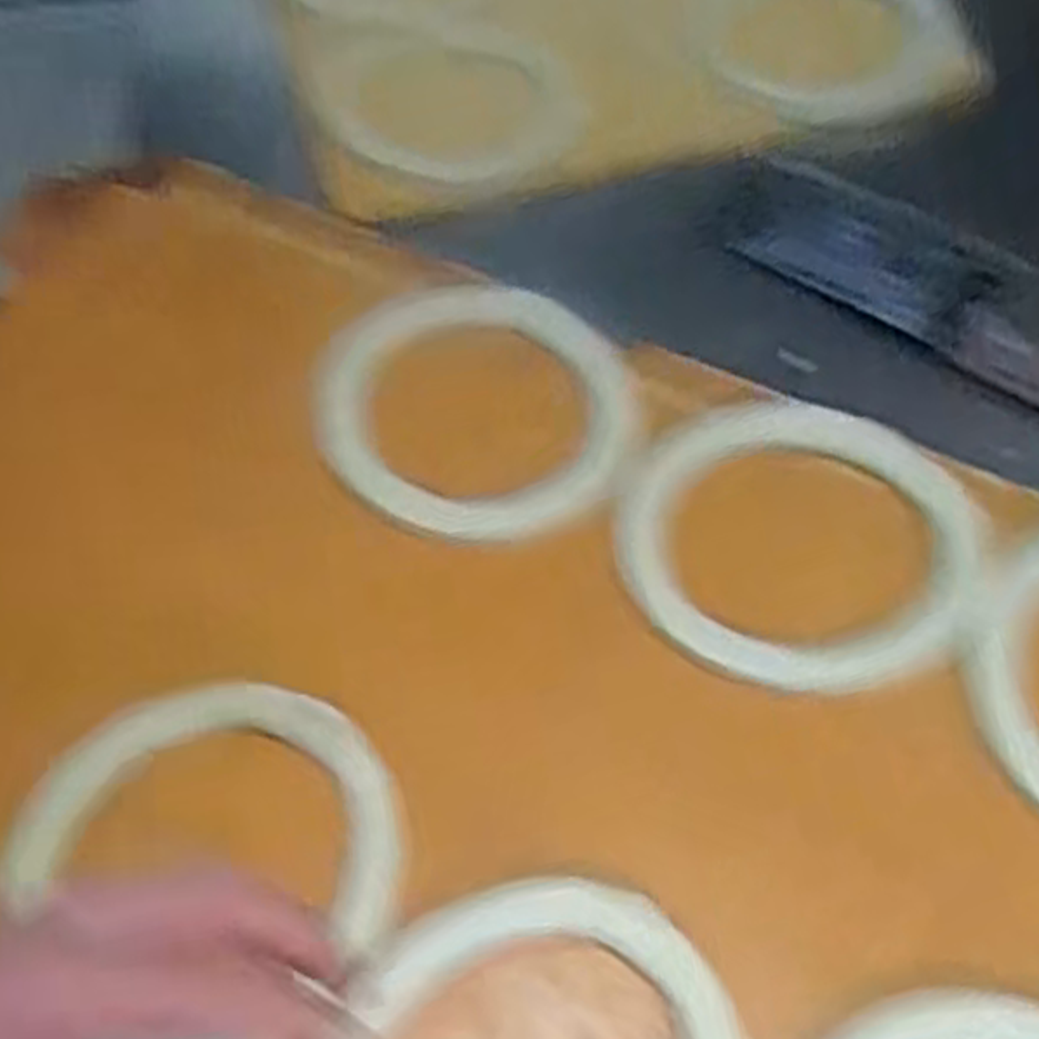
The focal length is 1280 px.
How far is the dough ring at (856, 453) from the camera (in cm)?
57.7
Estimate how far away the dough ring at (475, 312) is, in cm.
61.9
